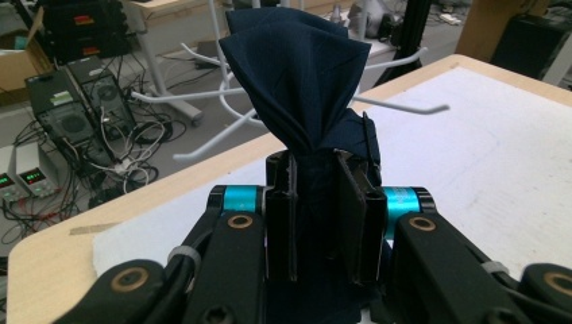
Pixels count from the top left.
**Depth to the spot at pixel 38,141, please. Report lengths in metres.**
1.48

**Along the camera's viewing axis, how much farther is the spot at pixel 382,42 than the spot at pixel 256,149? Report lengths in metres.**
1.80

**please estimate depth for the spot at pixel 494,126
Report lengths in metres.**
0.51

**Give me the depth of the spot at pixel 41,177. Report lengths in metres.**
1.22

**What's the z-distance of the spot at pixel 138,29 from the camera? Report lengths in metres.**
1.49

**So how far away from us is the spot at pixel 412,166 in this picture? Report lengths in metres.**
0.44

**How far are the spot at pixel 38,141 and the spot at pixel 256,149 from each other? Report lengths in metres.**
1.56

